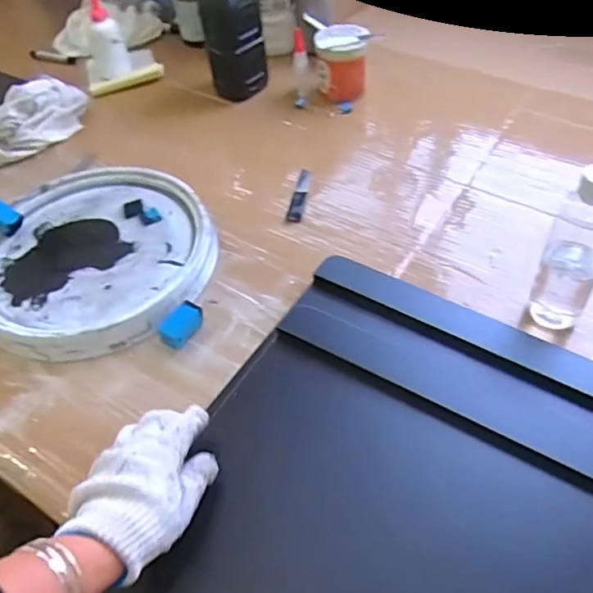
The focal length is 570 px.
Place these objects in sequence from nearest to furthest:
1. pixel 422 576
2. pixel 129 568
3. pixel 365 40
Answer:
pixel 129 568 → pixel 422 576 → pixel 365 40

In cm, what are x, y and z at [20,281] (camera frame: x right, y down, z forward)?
(-33.6, -1.8, 69.1)

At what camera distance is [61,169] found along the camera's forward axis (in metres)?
0.881

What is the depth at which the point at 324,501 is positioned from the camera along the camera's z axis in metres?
0.567

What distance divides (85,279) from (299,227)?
273 millimetres

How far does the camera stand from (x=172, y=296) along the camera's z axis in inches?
25.19

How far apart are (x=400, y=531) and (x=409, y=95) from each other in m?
0.677

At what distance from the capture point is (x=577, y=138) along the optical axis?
0.863 metres

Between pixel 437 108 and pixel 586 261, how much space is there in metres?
0.457

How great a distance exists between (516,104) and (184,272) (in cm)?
59.3

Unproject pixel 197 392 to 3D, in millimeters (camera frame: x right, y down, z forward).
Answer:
(-103, 100, 590)

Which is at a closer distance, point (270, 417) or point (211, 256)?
point (270, 417)

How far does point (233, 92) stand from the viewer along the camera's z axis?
972 millimetres

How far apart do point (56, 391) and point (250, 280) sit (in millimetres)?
247

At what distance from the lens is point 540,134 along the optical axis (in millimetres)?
880

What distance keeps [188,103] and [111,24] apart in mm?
192

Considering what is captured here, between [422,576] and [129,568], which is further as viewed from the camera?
[422,576]

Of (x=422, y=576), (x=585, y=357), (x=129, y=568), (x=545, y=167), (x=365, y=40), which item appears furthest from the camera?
(x=365, y=40)

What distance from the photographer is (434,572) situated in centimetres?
54.6

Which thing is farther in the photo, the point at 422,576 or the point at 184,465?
the point at 422,576

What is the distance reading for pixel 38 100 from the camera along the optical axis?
87.7 centimetres

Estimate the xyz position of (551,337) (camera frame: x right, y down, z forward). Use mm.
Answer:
(281, 45, 625)

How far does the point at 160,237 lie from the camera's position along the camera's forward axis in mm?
719
